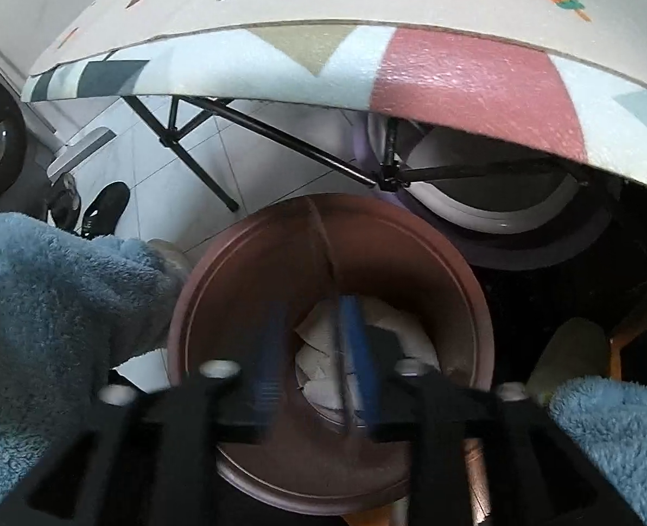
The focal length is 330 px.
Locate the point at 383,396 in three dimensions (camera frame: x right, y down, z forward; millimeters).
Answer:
(15, 34, 79)

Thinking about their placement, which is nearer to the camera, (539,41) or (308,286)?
(539,41)

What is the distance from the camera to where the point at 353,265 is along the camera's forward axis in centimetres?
37.5

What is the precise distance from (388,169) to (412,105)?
0.859 ft

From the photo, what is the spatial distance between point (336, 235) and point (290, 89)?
19.8cm

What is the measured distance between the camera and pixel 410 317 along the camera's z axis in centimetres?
39.9

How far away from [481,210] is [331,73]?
0.316m

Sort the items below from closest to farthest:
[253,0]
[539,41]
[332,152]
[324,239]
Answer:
1. [539,41]
2. [253,0]
3. [324,239]
4. [332,152]

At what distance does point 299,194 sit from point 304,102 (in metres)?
0.573

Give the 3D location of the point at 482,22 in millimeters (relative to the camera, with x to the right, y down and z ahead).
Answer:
(71, -101, 104)

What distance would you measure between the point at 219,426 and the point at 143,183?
0.945 metres

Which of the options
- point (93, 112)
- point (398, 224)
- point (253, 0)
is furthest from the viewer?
point (93, 112)

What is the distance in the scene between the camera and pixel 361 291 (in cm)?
42.3

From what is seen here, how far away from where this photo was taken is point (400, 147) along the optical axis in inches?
17.14

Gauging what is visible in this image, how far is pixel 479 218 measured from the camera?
371 millimetres

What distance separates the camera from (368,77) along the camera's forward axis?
0.381 ft

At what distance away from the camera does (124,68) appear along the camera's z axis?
6.95 inches

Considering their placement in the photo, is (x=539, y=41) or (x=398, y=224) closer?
(x=539, y=41)

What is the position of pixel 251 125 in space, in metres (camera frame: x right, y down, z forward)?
(-0.081, -0.152, 0.344)

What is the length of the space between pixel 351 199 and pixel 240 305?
6.48 inches

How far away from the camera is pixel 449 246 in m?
0.236

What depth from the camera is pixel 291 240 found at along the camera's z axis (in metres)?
0.322

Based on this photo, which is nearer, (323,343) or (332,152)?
(323,343)
